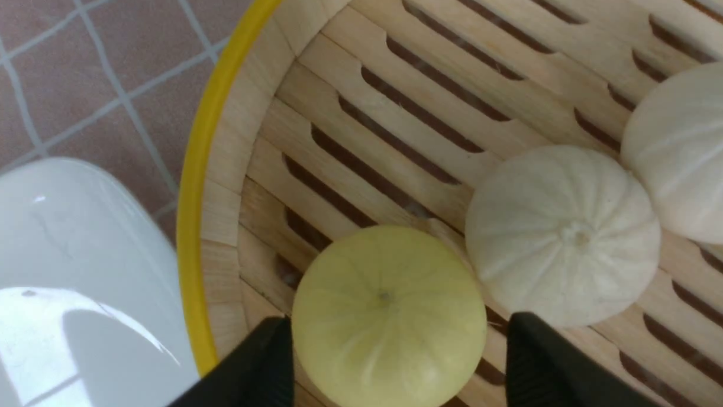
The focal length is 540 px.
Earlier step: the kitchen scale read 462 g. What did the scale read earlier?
The scale read 462 g.
How far back from the lens is the spot at (124, 387)? A rough figure will do.
~20cm
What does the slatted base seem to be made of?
Bamboo or wood.
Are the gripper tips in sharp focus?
No, they're blurry.
What is the distance between the camera and the spot at (50, 15)? A rough figure will do.
~24cm
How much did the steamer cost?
Can't tell from the photo.
What depth would a depth sensor at the camera report for the yellow bun located at (388, 313)? A rough figure will do.
~14cm
How far off is the spot at (713, 322) from whoever took this picture? A rough figure will do.
~16cm
